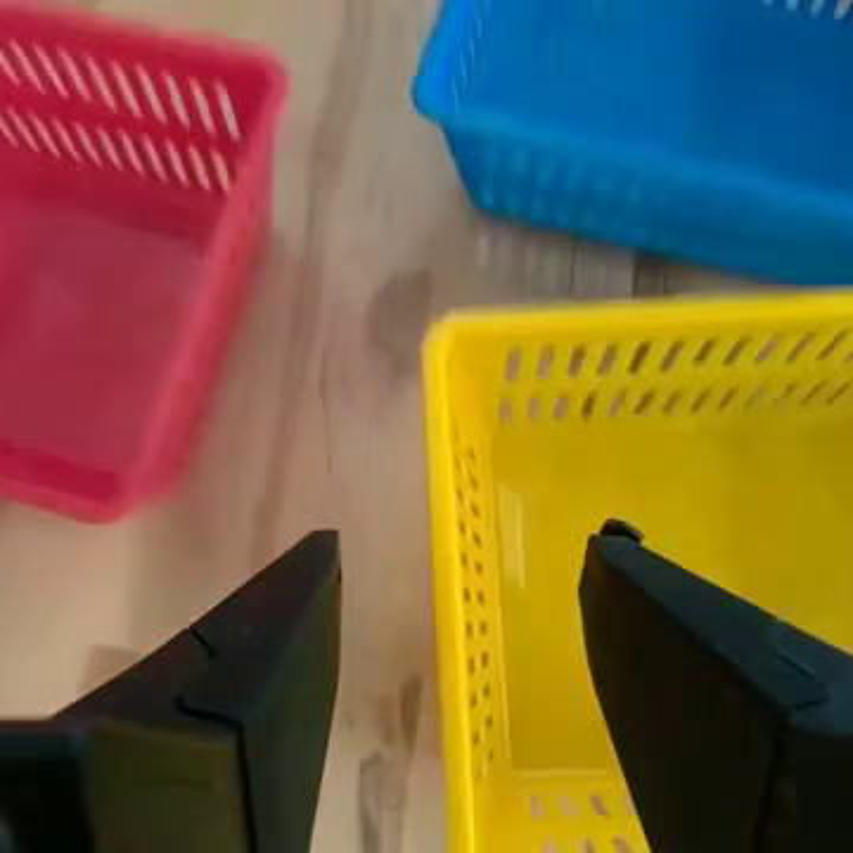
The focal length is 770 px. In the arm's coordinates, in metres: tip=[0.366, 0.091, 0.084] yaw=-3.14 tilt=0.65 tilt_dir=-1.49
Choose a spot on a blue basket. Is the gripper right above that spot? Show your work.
Blue basket: at (787, 140)
Spot straight below the gripper: (462, 582)
Error right in the picture ≈ 0.099 m
Error up in the picture ≈ 0.132 m
Picture right, in the arm's axes = (cos(yaw), sin(yaw)) = (cos(-3.14), sin(-3.14)) = (-1.000, -0.002)
Picture up, in the arm's axes = (-sin(yaw), cos(yaw)) = (0.002, -1.000)
Move = error right × picture right + error up × picture up = 0.099 × (-1.000, -0.002) + 0.132 × (0.002, -1.000) = (-0.099, -0.132) m
Target = tip + move = (0.366, 0.091) + (-0.099, -0.132) = (0.267, -0.041) m
Length of the move = √((-0.099)² + (-0.132)²) = 0.165 m
Lined up (within 0.02 m)? 0.165 ≥ 0.02, so no
